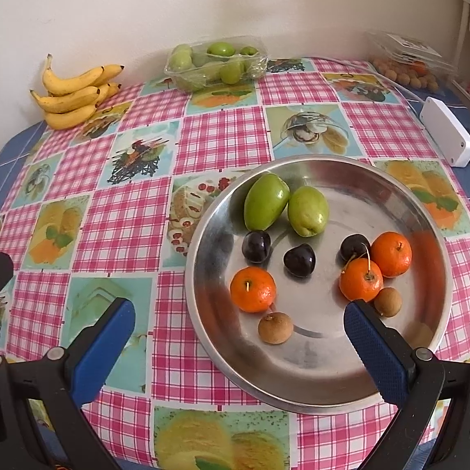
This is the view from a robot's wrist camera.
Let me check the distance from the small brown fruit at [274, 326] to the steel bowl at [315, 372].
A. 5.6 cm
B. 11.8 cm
A
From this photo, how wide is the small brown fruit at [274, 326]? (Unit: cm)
2.7 cm
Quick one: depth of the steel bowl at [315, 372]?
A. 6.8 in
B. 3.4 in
A
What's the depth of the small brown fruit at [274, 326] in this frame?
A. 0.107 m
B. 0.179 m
B
